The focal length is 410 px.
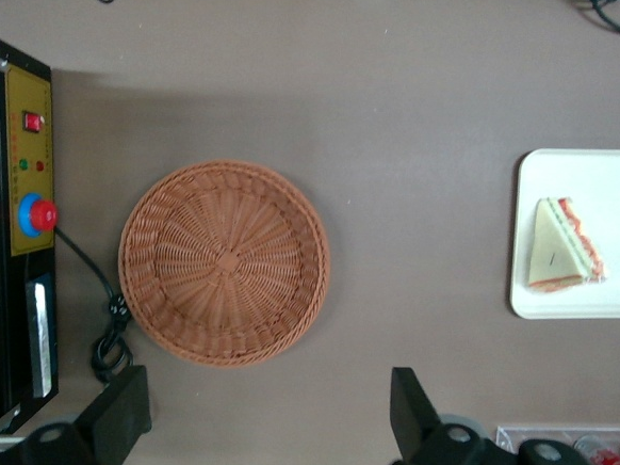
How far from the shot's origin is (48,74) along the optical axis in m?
0.567

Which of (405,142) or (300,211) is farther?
(405,142)

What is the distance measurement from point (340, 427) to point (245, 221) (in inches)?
14.47

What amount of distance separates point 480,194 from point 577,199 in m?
0.157

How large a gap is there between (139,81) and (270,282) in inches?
13.68

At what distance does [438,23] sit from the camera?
24.26 inches

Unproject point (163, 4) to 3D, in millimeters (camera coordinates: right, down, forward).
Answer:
(-209, -324, 588)

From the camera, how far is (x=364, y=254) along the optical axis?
640 millimetres

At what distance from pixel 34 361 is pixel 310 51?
1.848ft

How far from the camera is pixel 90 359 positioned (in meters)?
0.625

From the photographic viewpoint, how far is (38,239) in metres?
0.549

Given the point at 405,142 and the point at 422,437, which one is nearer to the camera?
the point at 422,437

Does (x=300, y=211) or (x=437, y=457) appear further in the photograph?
(x=300, y=211)

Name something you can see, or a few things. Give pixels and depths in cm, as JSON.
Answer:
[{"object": "tray", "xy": [612, 183], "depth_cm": 65.6}]

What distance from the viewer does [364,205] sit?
0.633 meters

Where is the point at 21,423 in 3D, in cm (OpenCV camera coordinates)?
(-37.5, 24.9, 52.4)

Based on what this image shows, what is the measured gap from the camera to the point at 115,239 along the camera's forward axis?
0.612 meters

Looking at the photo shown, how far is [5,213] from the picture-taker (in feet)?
1.593
